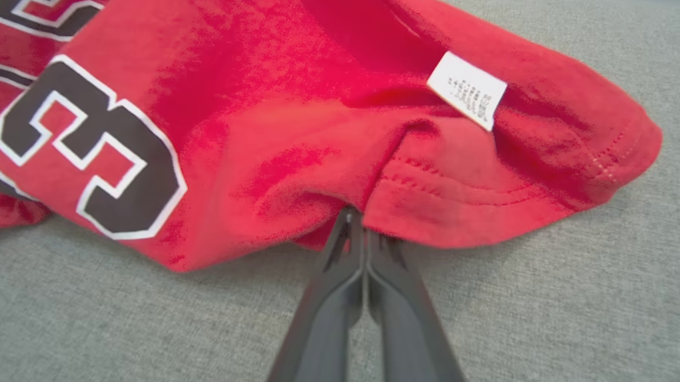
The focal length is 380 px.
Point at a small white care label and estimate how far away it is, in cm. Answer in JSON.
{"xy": [464, 86], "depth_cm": 13.8}
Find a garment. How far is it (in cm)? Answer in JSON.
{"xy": [158, 86], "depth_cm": 14.6}
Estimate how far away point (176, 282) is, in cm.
15.3
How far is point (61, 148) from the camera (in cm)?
13.7
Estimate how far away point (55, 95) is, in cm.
14.1
